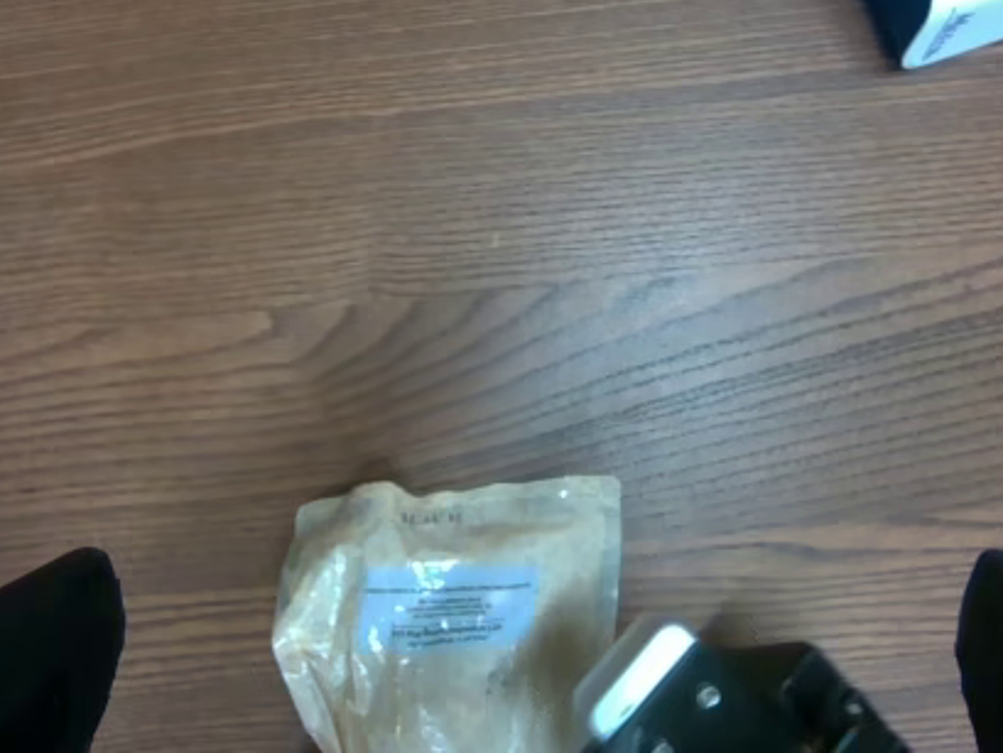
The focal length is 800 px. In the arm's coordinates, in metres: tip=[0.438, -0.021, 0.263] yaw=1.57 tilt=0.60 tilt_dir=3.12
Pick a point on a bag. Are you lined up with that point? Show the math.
Bag: pixel (445, 616)
Going straight down, the gripper lands at: (515, 474)
Gap right in the image ~ -0.027 m
Gap up in the image ~ -0.056 m
Image right, in the arm's axes = (cos(yaw), sin(yaw)) = (cos(1.57), sin(1.57)) = (0.001, 1.000)
Image up, in the arm's axes = (-sin(yaw), cos(yaw)) = (-1.000, 0.001)
Move = gap right * image right + gap up * image up = -0.027 * (0.001, 1.000) + (-0.056) * (-1.000, 0.001) = (0.056, -0.027) m
New position = tip + move = (0.438, -0.021) + (0.056, -0.027) = (0.494, -0.048) m
Distance to move = sqrt(0.056**2 + (-0.027)**2) = 0.062 m
Lined up (within 0.02 m)? 0.062 >= 0.02, so no
